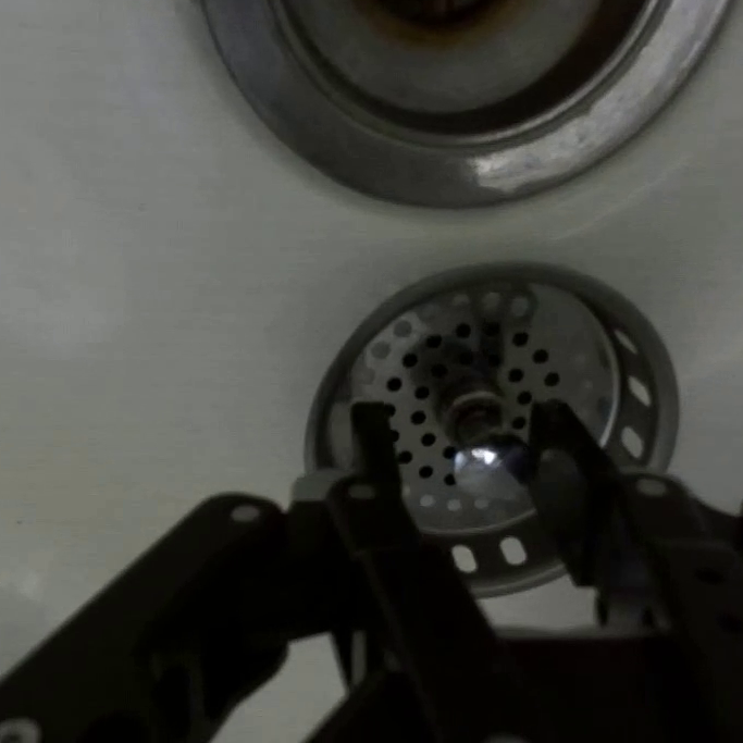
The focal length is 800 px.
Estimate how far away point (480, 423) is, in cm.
18.5
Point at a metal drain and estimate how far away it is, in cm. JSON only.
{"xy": [368, 145], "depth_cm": 18.0}
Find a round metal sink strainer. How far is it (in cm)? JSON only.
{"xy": [423, 391], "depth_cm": 19.1}
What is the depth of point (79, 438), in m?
0.210
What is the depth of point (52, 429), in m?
0.209
